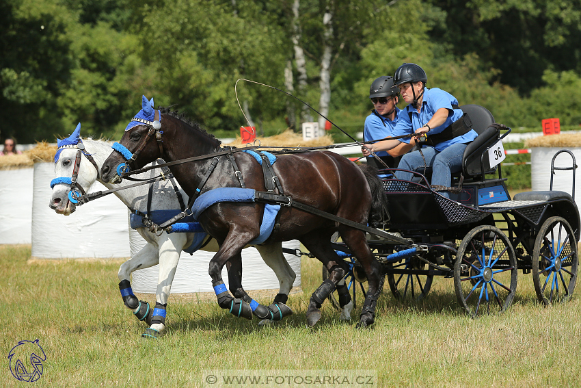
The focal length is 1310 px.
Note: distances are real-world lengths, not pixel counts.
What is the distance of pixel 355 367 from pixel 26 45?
47095 millimetres

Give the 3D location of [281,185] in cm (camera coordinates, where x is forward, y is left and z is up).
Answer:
(1103, 7, 7)

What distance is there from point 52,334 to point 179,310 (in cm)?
202

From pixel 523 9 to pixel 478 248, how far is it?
67080 millimetres

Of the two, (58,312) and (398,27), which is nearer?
(58,312)

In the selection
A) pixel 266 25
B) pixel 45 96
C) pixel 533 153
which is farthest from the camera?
pixel 45 96

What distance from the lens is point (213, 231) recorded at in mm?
10711

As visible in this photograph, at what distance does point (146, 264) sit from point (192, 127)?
1574 mm

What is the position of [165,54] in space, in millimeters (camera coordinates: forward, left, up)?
(47469, 4542, 5050)

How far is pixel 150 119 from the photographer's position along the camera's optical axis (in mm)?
10445

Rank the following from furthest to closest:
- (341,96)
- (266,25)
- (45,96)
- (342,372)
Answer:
(341,96)
(45,96)
(266,25)
(342,372)

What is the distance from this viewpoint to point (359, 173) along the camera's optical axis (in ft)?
40.3

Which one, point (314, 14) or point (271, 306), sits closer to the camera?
point (271, 306)

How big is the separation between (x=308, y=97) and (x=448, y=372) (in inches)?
1925

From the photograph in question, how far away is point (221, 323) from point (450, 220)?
2.49 metres

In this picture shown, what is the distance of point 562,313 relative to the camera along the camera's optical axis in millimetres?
12437

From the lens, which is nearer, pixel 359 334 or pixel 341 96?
pixel 359 334

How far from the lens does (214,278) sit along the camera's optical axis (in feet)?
33.4

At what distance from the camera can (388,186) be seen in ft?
41.8

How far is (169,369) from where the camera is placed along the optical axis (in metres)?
9.45

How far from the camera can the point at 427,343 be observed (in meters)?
10.6

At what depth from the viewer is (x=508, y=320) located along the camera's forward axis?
11883 mm

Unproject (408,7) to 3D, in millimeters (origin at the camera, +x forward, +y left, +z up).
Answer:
(52031, -4680, 7407)
